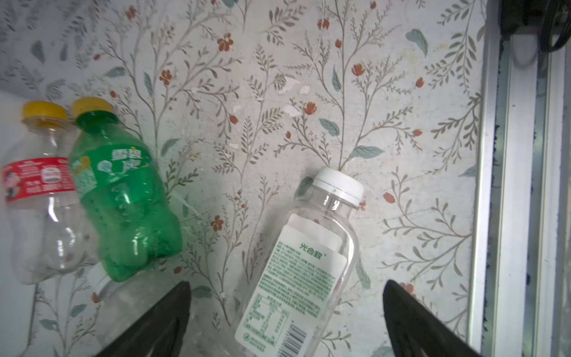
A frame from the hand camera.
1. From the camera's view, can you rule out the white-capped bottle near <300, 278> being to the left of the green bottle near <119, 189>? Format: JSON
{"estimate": "yes"}
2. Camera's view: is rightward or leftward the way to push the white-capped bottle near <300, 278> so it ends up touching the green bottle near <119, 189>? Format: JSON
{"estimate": "leftward"}
